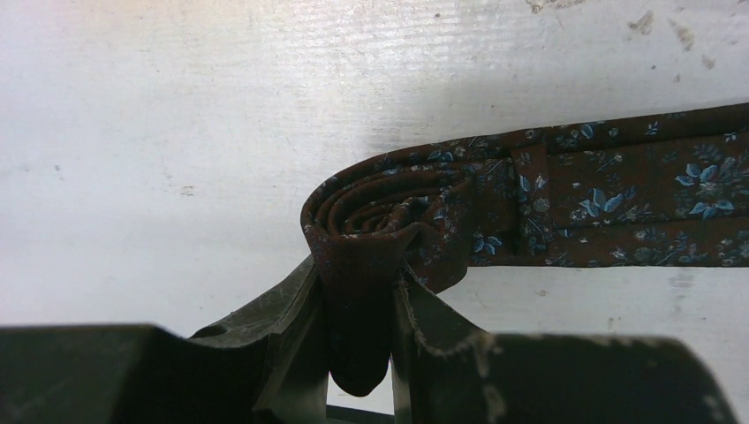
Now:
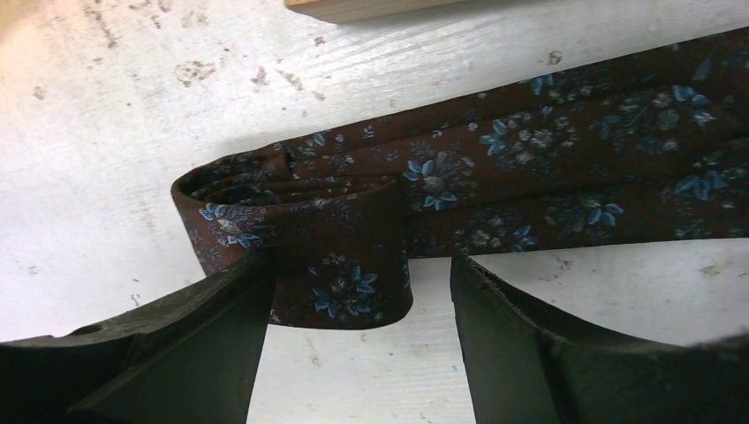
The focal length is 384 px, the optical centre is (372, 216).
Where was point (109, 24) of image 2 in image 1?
out of view
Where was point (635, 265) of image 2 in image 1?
out of view
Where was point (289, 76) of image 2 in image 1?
[681, 30]
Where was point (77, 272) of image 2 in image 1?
[254, 204]
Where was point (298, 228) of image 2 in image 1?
moved
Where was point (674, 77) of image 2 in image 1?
out of view
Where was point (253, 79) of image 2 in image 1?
[630, 24]
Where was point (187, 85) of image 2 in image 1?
[535, 10]
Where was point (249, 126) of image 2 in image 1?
[595, 78]
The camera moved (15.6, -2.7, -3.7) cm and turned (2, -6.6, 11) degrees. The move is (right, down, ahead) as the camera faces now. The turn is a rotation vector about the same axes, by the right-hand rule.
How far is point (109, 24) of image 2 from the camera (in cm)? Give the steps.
Same point in image 1: out of view, so can't triangulate
Depth by eye ≈ 18.4 cm
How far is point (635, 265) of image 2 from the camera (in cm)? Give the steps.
Same point in image 1: out of view, so can't triangulate
Depth by eye ≈ 16.2 cm
